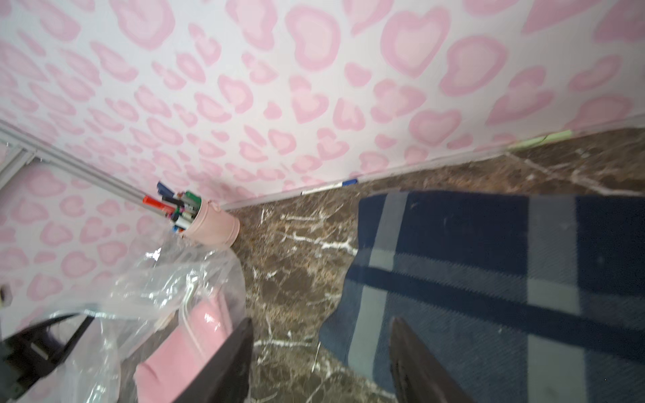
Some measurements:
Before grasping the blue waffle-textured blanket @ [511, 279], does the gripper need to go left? no
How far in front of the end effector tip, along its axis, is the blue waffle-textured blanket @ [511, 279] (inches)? 3.6 in
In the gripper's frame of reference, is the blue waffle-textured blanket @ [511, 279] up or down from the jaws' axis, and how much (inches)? down: 2.4 in
